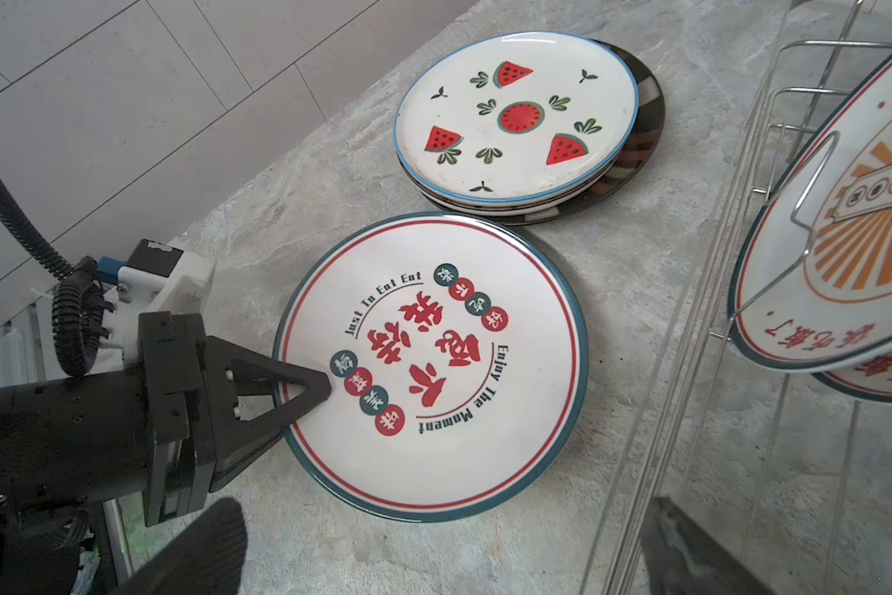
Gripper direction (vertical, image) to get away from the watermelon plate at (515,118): down.
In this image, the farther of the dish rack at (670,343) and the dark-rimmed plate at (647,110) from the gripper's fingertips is the dark-rimmed plate.
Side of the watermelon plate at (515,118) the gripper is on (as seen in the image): left
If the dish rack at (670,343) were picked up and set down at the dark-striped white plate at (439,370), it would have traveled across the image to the left.
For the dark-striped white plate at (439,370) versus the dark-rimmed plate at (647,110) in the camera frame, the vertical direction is down.
